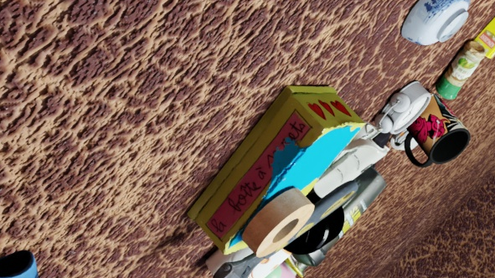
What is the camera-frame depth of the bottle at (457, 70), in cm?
133.7
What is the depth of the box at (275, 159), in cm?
96.0
